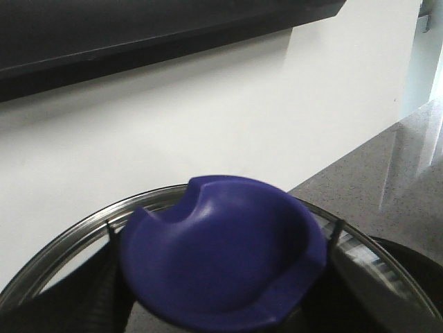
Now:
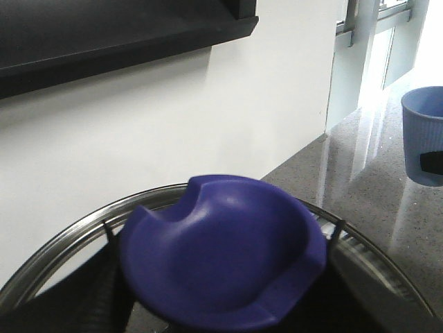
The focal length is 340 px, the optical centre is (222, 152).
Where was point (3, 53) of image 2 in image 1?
[124, 30]
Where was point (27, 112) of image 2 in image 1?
[130, 88]
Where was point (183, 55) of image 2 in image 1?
[265, 37]
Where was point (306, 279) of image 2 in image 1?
on the gripper
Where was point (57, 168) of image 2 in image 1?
[150, 140]
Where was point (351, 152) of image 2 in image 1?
[428, 143]
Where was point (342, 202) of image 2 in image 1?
[418, 193]
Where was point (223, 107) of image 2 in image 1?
[298, 90]
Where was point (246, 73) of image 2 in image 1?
[324, 56]
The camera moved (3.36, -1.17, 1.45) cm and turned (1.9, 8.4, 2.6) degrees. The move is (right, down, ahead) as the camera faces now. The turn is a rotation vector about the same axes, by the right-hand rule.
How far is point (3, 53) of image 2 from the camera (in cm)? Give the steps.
In image 1: (124, 30)
Lens distortion: small
Without the rotation = (124, 30) rotated by (-1.9, -8.4, -2.6) degrees = (63, 42)
Shift in x = 63 − 3 = 60 px
Pixels from centre = 63 − 222 = -159 px
Depth = (focal length × move right − pixels from centre × move ahead) / shift = (340 × 3.36 − (-159) × 1.45) / 60 = (1142.4 − (-230.55)) / 60 = 1372.95 / 60 = 22.9 cm
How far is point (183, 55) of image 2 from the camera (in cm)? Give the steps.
In image 1: (265, 37)
Lens distortion: small
Without the rotation = (265, 37) rotated by (-1.9, -8.4, -2.6) degrees = (210, 49)
Shift in x = 210 − 183 = 27 px
Pixels from centre = 210 − 222 = -12 px
Depth = (focal length × move right − pixels from centre × move ahead) / shift = (340 × 3.36 − (-12) × 1.45) / 27 = (1142.4 − (-17.4)) / 27 = 1159.8 / 27 = 43.0 cm
